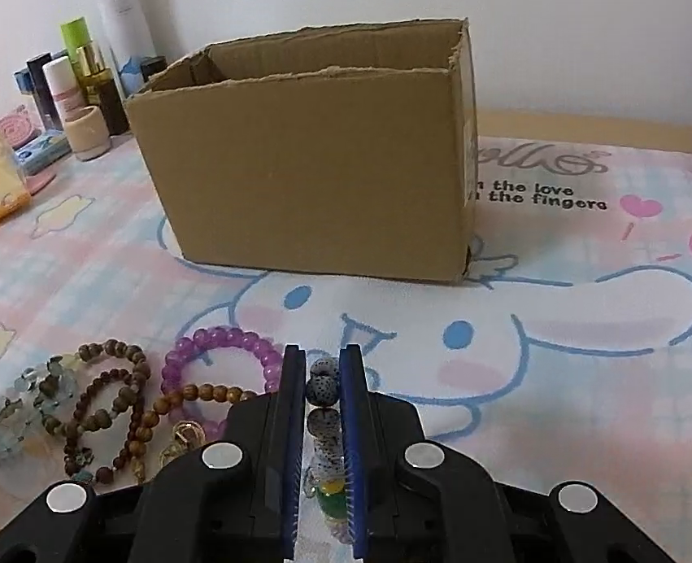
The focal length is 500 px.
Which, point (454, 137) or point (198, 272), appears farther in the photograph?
point (198, 272)

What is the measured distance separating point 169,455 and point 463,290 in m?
0.168

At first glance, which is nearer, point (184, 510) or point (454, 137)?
point (184, 510)

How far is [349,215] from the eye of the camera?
0.804 feet

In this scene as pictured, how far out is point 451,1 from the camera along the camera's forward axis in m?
0.404

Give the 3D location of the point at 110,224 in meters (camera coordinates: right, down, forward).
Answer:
(-0.186, -0.042, 0.363)

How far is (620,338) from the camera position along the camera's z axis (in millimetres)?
220

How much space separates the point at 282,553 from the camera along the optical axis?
0.228 ft

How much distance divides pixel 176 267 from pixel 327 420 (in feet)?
0.731

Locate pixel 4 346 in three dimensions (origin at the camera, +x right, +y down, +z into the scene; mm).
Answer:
(-220, 47, 268)

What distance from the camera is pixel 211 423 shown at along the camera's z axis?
0.209 m

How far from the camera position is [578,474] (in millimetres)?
174

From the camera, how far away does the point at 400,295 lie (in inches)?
10.43

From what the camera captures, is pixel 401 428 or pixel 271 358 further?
pixel 271 358

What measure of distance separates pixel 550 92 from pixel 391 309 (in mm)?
313

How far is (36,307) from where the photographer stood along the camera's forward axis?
0.965ft

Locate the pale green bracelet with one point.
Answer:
[29, 409]

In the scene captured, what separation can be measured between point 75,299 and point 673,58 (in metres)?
0.536
